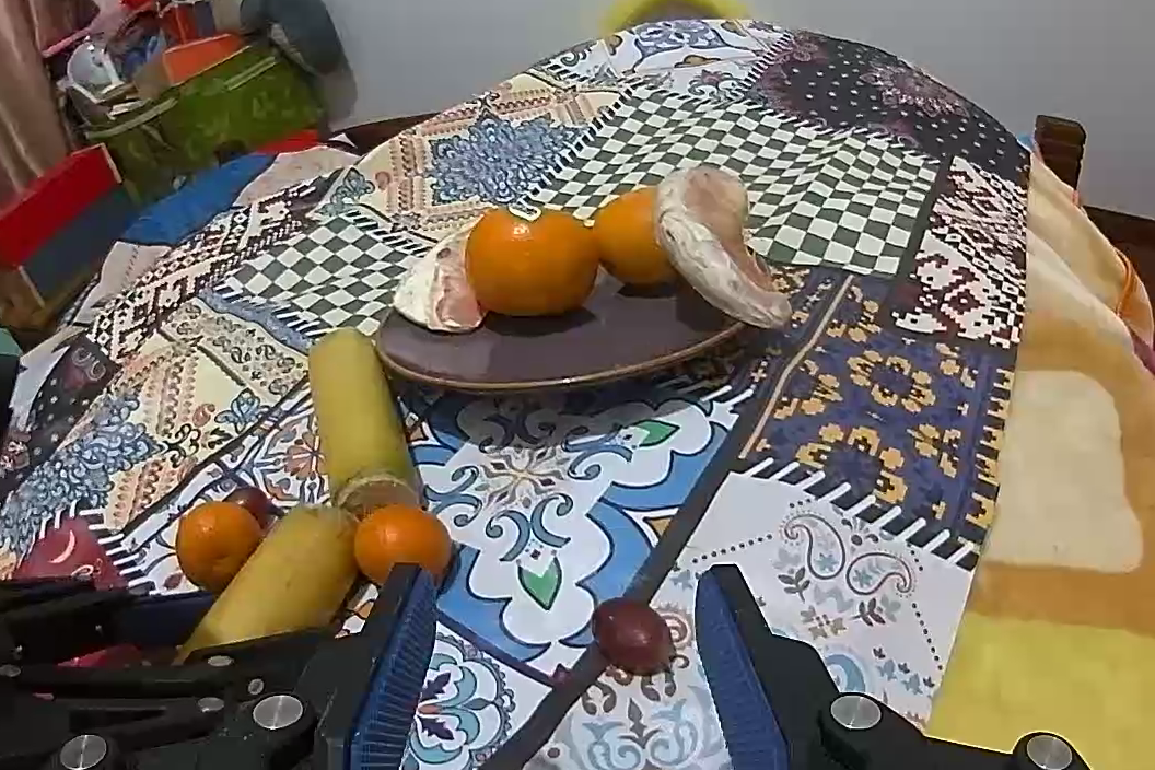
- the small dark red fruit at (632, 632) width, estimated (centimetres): 2.4
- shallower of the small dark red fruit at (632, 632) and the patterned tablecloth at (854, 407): small dark red fruit
